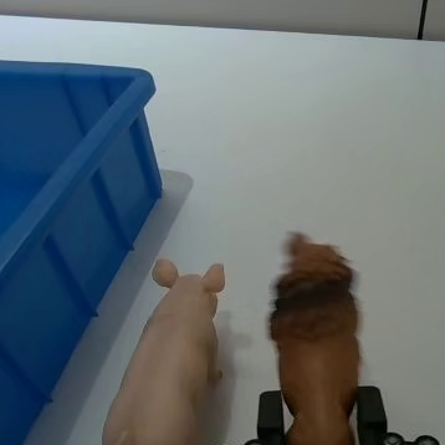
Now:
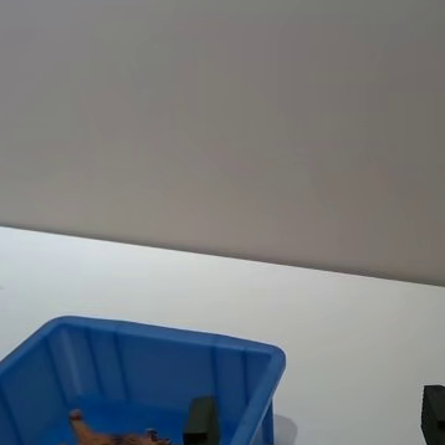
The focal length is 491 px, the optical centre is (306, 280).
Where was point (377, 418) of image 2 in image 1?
[287, 166]
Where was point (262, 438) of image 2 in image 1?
[145, 185]
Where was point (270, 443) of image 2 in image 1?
[158, 195]
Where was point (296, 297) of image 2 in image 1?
[206, 57]
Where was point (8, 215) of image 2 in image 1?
out of view
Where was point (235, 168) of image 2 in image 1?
out of view
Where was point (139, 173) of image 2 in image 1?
out of view
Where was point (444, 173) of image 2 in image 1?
out of view
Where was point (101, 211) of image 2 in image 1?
out of view
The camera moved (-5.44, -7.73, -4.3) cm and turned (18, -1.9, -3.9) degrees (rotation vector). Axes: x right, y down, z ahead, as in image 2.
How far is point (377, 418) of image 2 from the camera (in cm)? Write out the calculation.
Same point in image 1: (287, 166)
Lens distortion: small
Corrected for the turn = (287, 166) rotated by (-18, 1.9, 3.9) degrees = (306, 322)
Shift in y = 322 − 418 = -96 px
Pixels from centre = 322 − 280 = 42 px
Depth = (focal length × move down − pixels from centre × move ahead) ÷ shift = (491 × (-7.73) − 42 × (-4.3)) ÷ (-96) = (-3795.43 − (-180.6)) ÷ (-96) = -3614.83 ÷ (-96) = 37.7 cm
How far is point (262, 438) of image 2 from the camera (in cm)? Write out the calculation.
Same point in image 1: (145, 185)
Lens distortion: small
Corrected for the turn = (145, 185) rotated by (-18, 1.9, 3.9) degrees = (166, 331)
Shift in y = 331 − 438 = -107 px
Pixels from centre = 331 − 280 = 51 px
Depth = (focal length × move down − pixels from centre × move ahead) ÷ shift = (491 × (-7.73) − 51 × (-4.3)) ÷ (-107) = (-3795.43 − (-219.3)) ÷ (-107) = -3576.13 ÷ (-107) = 33.4 cm
